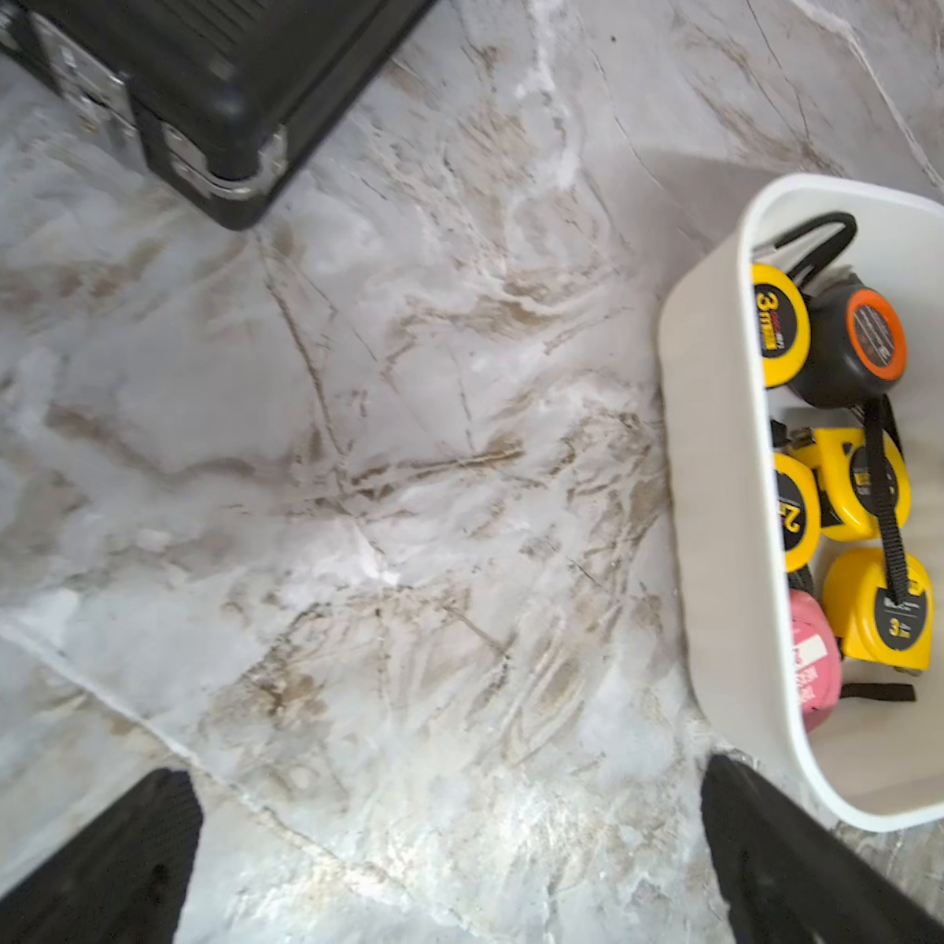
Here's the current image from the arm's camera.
Input: How far do the fingertips need to slide left or right to match up with the small yellow tape measure at (x=776, y=296)?
Output: right 0.148 meters
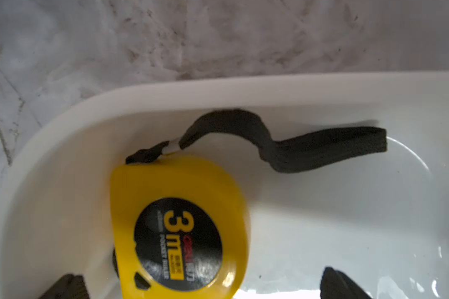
Input: How far do the fingertips need to slide left or right to match up with the black strap at (x=321, y=147)?
Output: right 0.046 meters
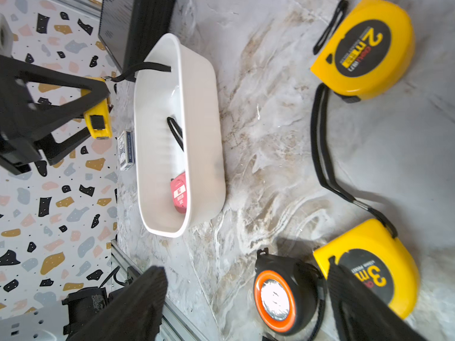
Input: How far do the fingertips need to slide left or right to match up with the tape measure at (x=364, y=59)?
Output: right 0.077 meters
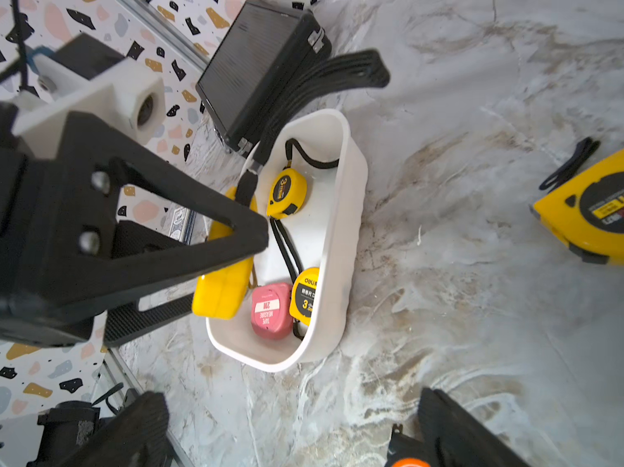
Input: How far do the fingertips need to slide left or right to match up with the tape measure at (x=620, y=213)?
Output: right 0.174 meters
